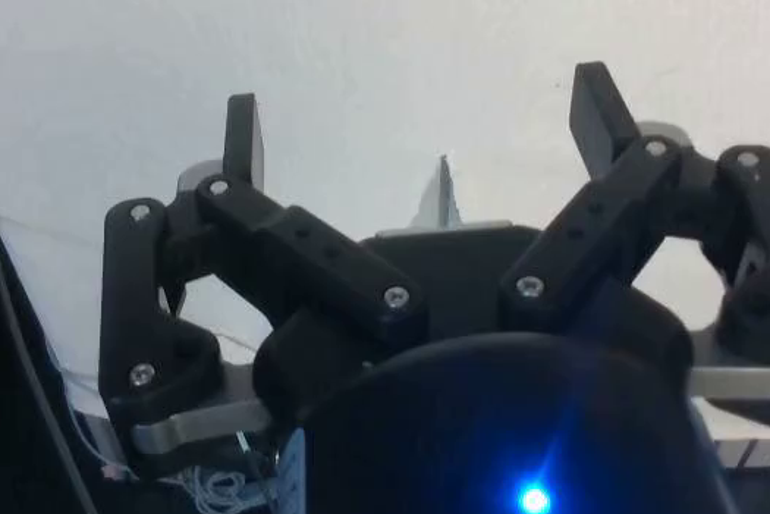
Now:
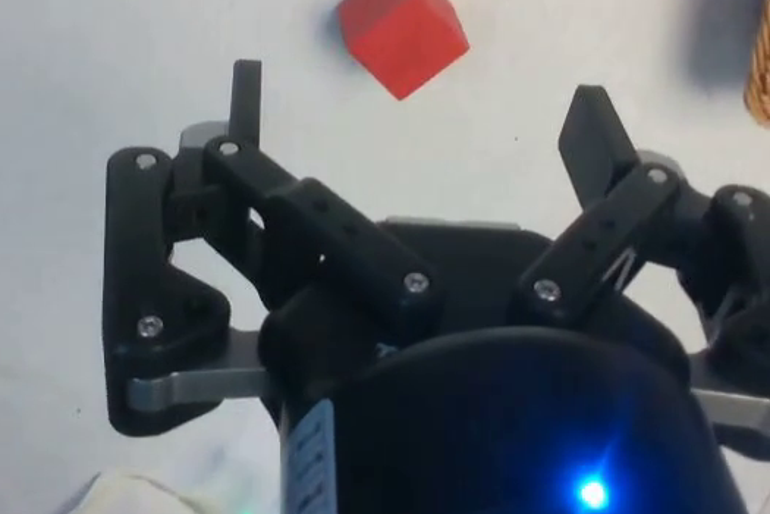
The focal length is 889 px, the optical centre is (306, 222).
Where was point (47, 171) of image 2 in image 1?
[78, 44]
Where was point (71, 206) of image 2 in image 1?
[106, 77]
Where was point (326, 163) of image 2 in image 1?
[333, 13]
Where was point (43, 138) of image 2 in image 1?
[68, 13]
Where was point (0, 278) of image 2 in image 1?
[59, 151]
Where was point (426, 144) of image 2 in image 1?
out of view
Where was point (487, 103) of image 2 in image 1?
out of view
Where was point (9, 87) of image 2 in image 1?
out of view
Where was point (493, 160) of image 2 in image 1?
out of view
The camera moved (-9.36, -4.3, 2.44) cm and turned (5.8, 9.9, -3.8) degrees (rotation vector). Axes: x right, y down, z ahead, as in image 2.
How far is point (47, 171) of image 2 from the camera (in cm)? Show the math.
Same point in image 1: (78, 44)
Lens distortion: small
Without the rotation = (78, 44) rotated by (-5.8, -9.9, 3.8) degrees = (-80, 108)
Parallax in x = -80 - 47 = -127 px
Pixels from centre = -80 - 306 = -386 px
Depth = (focal length × move right - pixels from centre × move ahead) / parallax = (889 × (-9.36) - (-386) × 2.44) / (-127) = (-8321.04 - (-941.84)) / (-127) = -7379.2 / (-127) = 58.1 cm
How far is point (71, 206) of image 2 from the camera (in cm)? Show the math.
Same point in image 1: (106, 77)
Lens distortion: small
Without the rotation = (106, 77) rotated by (-5.8, -9.9, 3.8) degrees = (-52, 144)
Parallax in x = -52 - 71 = -123 px
Pixels from centre = -52 - 306 = -358 px
Depth = (focal length × move right - pixels from centre × move ahead) / parallax = (889 × (-9.36) - (-358) × 2.44) / (-123) = (-8321.04 - (-873.52)) / (-123) = -7447.52 / (-123) = 60.5 cm
